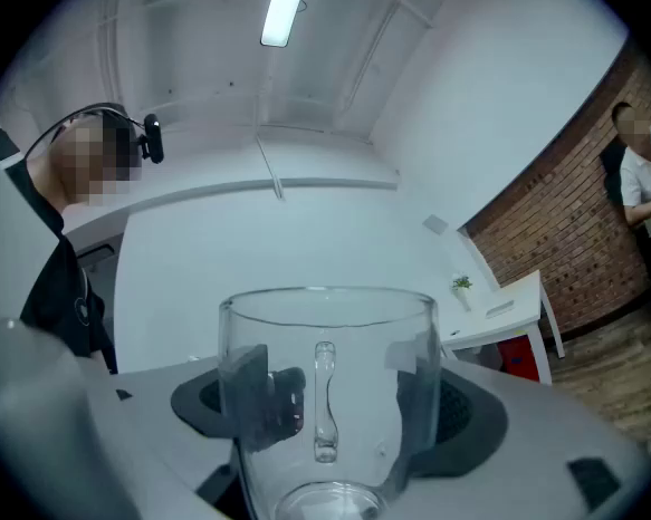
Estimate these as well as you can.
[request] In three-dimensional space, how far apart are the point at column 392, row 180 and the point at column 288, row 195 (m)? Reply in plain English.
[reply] The segment joining the point at column 392, row 180 and the point at column 288, row 195 has a length of 1.129 m.
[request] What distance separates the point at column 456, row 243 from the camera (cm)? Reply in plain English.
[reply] The point at column 456, row 243 has a depth from the camera of 130.2 cm.
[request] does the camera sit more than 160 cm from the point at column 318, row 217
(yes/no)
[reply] no
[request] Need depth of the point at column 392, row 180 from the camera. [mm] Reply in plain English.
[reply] From the lens, the point at column 392, row 180 is about 1607 mm away.
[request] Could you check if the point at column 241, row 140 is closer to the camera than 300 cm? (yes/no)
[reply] yes
